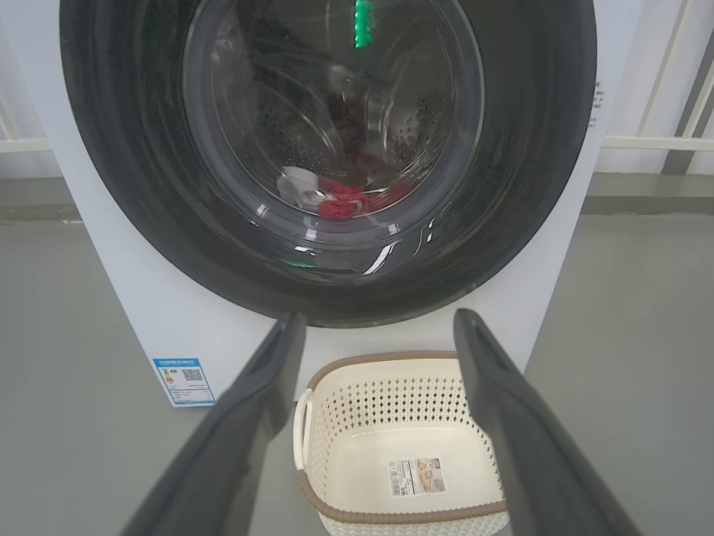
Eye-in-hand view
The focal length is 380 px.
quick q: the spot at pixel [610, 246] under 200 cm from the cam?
yes

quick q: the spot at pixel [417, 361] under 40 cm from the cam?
no

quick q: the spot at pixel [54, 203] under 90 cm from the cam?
no

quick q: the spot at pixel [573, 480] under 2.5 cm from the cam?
no

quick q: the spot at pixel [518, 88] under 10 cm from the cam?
no

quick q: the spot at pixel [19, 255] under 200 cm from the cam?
yes

